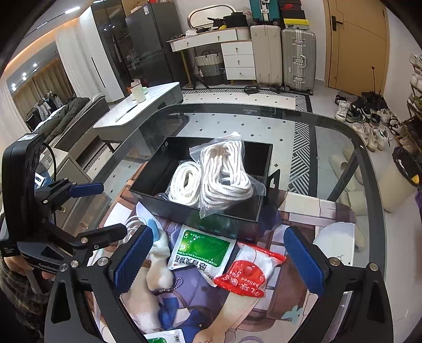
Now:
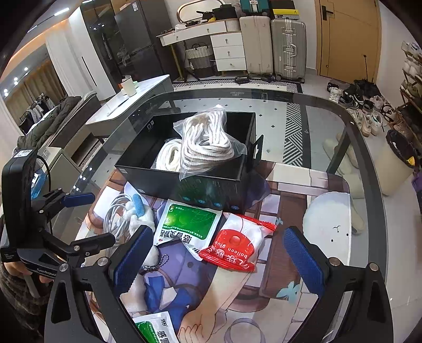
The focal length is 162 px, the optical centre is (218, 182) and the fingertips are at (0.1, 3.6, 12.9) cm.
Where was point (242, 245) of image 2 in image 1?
[255, 275]
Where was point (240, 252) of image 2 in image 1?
[252, 281]
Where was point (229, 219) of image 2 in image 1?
[243, 250]
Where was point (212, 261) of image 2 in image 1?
[226, 287]
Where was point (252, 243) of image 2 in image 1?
[263, 273]
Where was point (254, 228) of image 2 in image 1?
[266, 260]
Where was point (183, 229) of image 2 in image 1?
[198, 256]
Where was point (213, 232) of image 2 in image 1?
[227, 261]
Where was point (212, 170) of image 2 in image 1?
[231, 208]
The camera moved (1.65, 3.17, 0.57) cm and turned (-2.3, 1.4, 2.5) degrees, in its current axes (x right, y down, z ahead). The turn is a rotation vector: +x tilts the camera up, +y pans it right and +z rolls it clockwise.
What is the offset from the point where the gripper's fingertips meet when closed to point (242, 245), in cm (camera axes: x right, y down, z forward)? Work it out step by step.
In image 1: (255, 275)
Lens distortion: too large to triangulate
Depth ≈ 15.9 cm
Right of the camera ≈ 2.5 cm
Down from the camera ≈ 6.6 cm
From the fingertips = (right, down, depth) − fingertips = (2.5, 6.6, 15.9) − (0.1, 3.6, 12.9) = (2.4, 3.0, 3.0) cm
Between the fingers? no
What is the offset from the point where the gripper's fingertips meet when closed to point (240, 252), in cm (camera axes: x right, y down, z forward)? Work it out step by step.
In image 1: (252, 281)
Lens distortion: too large to triangulate
Depth ≈ 15.4 cm
Right of the camera ≈ 2.2 cm
Down from the camera ≈ 7.1 cm
From the fingertips = (right, down, depth) − fingertips = (2.2, 7.1, 15.4) − (0.1, 3.6, 12.9) = (2.1, 3.5, 2.5) cm
Between the fingers? no
